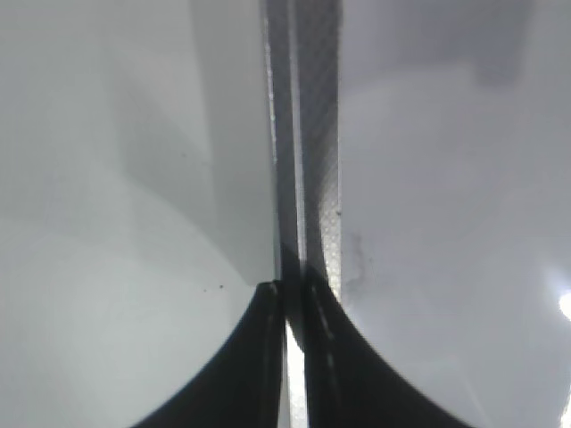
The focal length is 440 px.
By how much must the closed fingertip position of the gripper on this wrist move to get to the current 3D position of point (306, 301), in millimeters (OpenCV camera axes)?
(2, -11, -16)

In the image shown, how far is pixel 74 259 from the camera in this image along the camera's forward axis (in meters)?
0.123

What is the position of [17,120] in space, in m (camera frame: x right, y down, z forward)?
(-0.065, -0.019, 0.107)

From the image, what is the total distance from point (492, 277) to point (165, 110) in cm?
10.6

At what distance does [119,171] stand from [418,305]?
0.095 m

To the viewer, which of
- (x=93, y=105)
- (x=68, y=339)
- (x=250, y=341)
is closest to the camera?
(x=250, y=341)

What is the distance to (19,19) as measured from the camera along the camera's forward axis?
0.099 metres

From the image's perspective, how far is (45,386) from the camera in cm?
13.9

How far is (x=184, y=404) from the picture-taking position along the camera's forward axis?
66 mm

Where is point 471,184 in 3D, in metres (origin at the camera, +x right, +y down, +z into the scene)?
(0.051, -0.004, 0.121)

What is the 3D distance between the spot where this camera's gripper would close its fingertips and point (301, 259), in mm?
19

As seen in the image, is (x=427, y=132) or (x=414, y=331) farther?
(x=414, y=331)

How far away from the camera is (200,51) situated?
104 millimetres

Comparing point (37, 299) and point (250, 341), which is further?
point (37, 299)

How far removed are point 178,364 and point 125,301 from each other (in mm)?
28

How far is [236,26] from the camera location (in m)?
0.103

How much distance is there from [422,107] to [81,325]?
114 mm

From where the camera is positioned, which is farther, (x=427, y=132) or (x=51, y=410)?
(x=51, y=410)

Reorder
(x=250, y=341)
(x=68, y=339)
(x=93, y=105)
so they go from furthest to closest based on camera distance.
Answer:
1. (x=68, y=339)
2. (x=93, y=105)
3. (x=250, y=341)

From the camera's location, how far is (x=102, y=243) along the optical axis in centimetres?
12.1

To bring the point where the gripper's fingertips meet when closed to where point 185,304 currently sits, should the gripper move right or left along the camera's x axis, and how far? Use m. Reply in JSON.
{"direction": "left", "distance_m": 0.033}

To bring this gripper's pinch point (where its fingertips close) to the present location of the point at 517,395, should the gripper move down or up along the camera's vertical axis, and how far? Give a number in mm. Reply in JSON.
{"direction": "down", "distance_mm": 33}

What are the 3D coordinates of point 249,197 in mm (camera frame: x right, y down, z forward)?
(-10, -1, 120)

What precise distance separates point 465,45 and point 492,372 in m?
0.107

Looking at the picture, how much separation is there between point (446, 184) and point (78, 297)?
0.109 meters

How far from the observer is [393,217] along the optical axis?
123mm

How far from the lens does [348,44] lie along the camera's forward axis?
0.346ft
